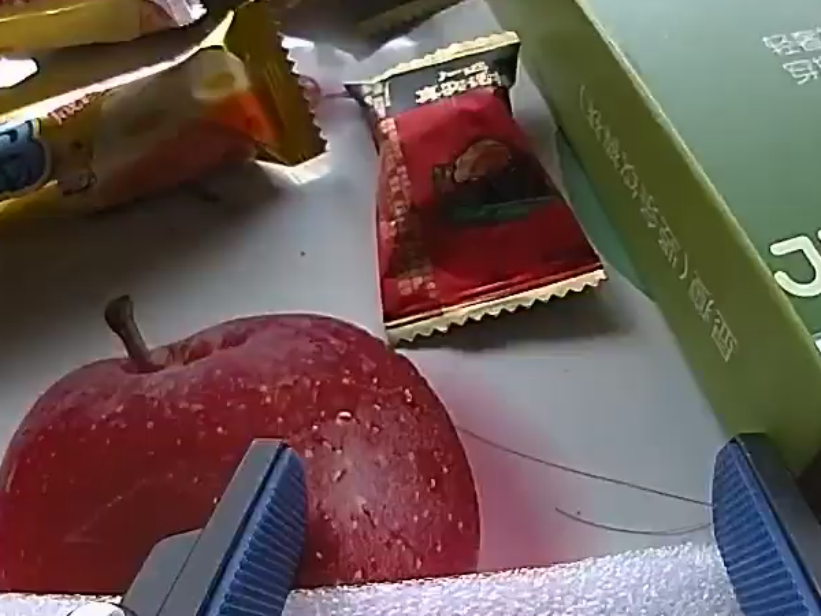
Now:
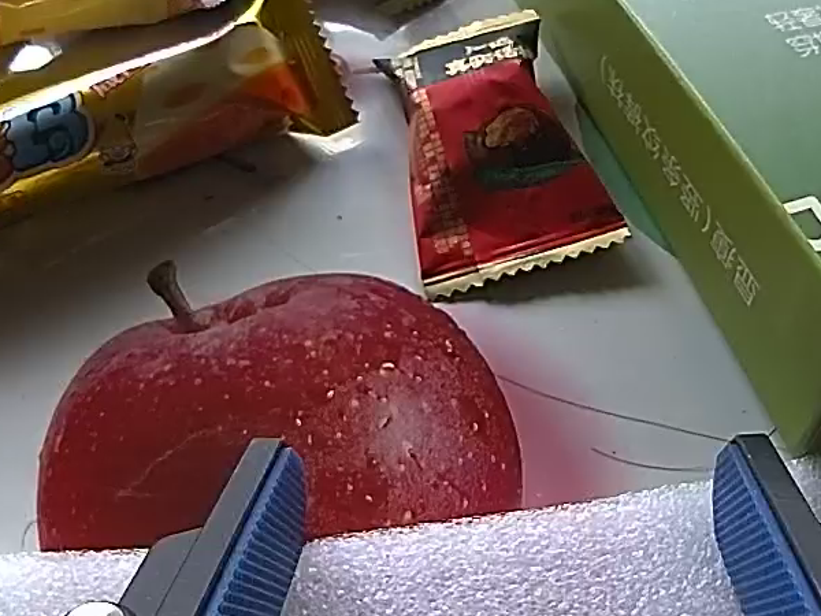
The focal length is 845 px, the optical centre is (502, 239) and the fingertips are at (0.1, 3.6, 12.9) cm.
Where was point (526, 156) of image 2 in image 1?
[497, 192]
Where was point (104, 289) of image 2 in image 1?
[60, 324]
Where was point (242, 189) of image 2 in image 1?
[204, 220]
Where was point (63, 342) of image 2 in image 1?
[17, 379]
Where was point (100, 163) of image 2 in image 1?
[58, 192]
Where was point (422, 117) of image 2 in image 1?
[389, 148]
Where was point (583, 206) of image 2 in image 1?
[556, 246]
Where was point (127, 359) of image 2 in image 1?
[80, 398]
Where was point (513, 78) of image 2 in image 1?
[486, 108]
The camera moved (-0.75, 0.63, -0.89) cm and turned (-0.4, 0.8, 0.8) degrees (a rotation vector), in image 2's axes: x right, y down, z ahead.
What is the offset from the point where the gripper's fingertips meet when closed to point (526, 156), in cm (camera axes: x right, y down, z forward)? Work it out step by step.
In image 1: (497, 192)
Lens distortion: small
With the camera's turn undone = (497, 192) rotated by (0.4, -0.8, -0.8) degrees = (484, 186)
Shift in x = 484 - 526 = -42 px
Pixels from centre = 484 - 502 = -18 px
Depth = (focal length · move right - pixels from centre · move ahead) / shift = (845 · (-0.75) - (-18) · (-0.89)) / (-42) = (-633.75 - 16.02) / (-42) = -649.77 / (-42) = 15.5 cm
Right of the camera = (x - centre x) · depth / focal length = (526 - 502) · 15.5 / 845 = 0.4 cm
Down from the camera = (y - centre y) · depth / focal length = (156 - 239) · 15.5 / 845 = -1.5 cm
Offset = (right, down, depth) - fingertips = (0.4, -1.5, 15.5) - (0.1, 3.6, 12.9) = (0.3, -5.1, 2.6) cm
Is that point where the fingertips would close? no
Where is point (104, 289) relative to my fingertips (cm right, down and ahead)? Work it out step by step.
In image 1: (60, 324)
Lens distortion: too large to triangulate
Estimated depth ≈ 15.1 cm
Right of the camera ≈ -7.7 cm
Down from the camera ≈ 1.0 cm
Offset = (right, down, depth) - fingertips = (-7.7, 1.0, 15.1) - (0.1, 3.6, 12.9) = (-7.8, -2.6, 2.2) cm
Is that point where the fingertips would close? no
